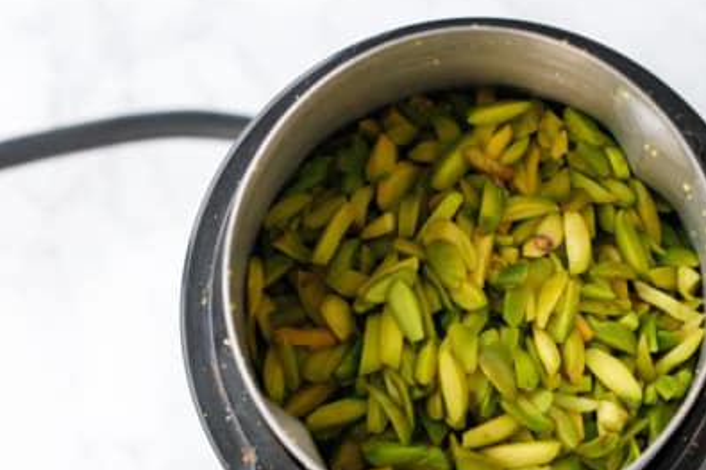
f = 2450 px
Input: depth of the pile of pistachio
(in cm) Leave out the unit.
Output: 40.5
